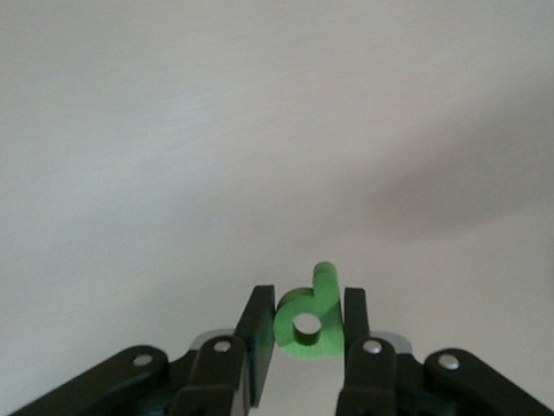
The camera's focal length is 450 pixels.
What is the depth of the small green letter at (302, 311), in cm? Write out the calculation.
Actual size ≈ 2.2 cm
Endpoints: (276, 314), (340, 308)
Size in pixels = √((340 - 276)² + (314 - 308)²) = 64 px
Distance = focal length × actual size / size in pixels = 450 × 2.2 / 64 = 15.5 cm
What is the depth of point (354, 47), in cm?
20.2
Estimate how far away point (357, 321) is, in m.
0.136
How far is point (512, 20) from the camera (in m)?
0.192
